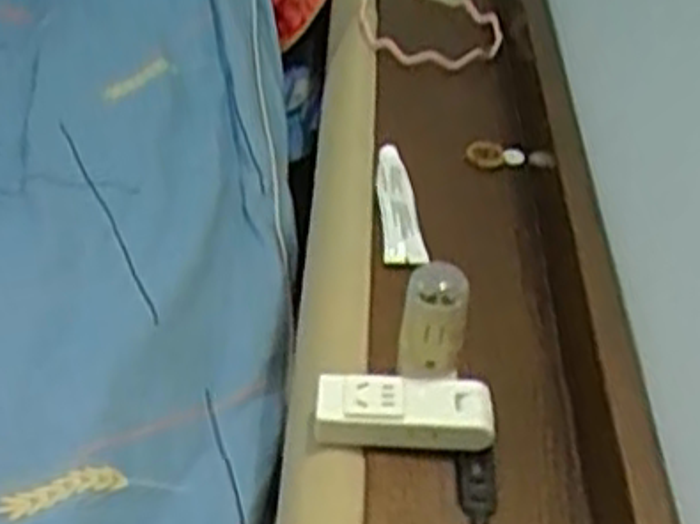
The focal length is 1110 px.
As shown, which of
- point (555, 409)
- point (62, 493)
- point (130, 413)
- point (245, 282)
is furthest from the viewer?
point (245, 282)

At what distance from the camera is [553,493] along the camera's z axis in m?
0.59

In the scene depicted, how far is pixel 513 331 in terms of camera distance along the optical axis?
685mm

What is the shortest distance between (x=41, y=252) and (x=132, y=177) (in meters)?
0.15

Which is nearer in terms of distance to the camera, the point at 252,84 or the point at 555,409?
the point at 555,409

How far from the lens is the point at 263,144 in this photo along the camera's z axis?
1.15m

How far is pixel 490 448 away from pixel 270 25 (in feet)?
2.51

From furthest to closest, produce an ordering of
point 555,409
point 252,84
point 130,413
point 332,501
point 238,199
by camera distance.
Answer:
point 252,84 → point 238,199 → point 130,413 → point 555,409 → point 332,501

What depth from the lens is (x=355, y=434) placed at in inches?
23.45

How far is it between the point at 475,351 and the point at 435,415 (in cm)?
6.1

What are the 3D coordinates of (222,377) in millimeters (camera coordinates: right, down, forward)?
(-103, 93, 892)

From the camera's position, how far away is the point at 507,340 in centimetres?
67.6

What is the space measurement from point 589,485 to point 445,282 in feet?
0.43

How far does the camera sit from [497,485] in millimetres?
589

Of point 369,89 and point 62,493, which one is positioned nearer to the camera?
point 62,493

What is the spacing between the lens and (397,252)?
0.73 m

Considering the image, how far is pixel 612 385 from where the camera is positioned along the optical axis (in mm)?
572

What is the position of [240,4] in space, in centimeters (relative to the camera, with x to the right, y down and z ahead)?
(-12.4, -29.2, 124.7)

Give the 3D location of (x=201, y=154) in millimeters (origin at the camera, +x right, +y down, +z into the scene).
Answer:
(-149, -107, 1104)

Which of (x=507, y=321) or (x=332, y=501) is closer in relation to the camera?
(x=332, y=501)

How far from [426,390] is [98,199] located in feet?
1.62

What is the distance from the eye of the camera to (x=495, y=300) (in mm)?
702

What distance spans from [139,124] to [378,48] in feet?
0.99
